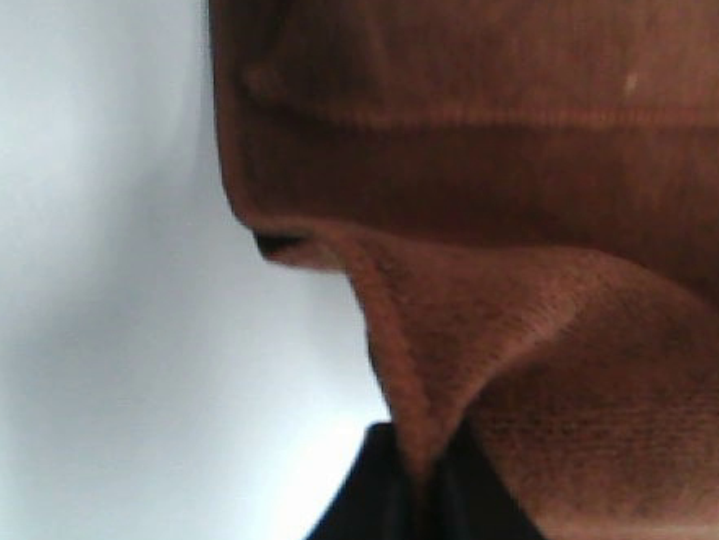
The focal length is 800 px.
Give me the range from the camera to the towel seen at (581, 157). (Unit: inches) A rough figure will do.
Approximately 8 in.
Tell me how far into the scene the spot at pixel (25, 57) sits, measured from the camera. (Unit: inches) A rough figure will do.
Approximately 6 in.
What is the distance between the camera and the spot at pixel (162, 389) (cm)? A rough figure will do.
Approximately 19 cm.
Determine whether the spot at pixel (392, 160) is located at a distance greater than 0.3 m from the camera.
No.
